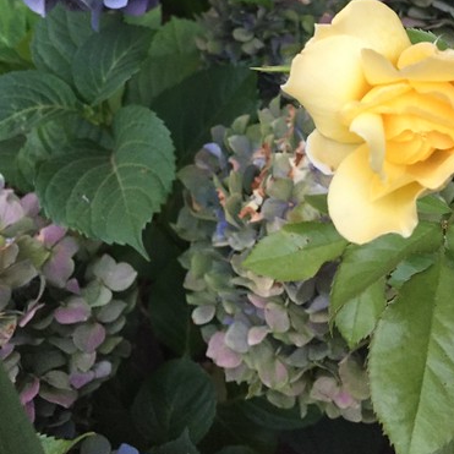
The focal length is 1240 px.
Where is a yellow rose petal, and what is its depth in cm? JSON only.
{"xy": [366, 209], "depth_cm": 45.1}
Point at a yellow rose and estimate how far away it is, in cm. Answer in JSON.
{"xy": [390, 115], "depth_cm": 44.8}
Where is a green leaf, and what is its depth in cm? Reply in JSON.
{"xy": [427, 362], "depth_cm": 48.9}
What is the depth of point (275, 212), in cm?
71.4
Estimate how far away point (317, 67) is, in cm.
45.5
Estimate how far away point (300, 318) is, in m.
0.72
